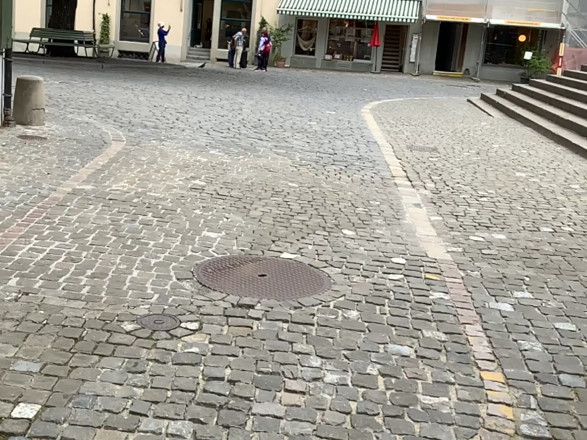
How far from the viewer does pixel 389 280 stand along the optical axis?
452 cm

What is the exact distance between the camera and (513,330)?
13.1 ft

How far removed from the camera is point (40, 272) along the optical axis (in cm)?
403

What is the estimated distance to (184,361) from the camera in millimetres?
3239

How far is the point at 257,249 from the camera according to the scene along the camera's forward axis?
15.8ft

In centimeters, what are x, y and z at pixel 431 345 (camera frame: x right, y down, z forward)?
(59, 54, 368)

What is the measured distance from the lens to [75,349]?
3225 mm

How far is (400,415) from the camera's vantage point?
9.87 feet

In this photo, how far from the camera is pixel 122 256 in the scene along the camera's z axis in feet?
14.5

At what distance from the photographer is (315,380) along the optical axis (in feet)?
10.5
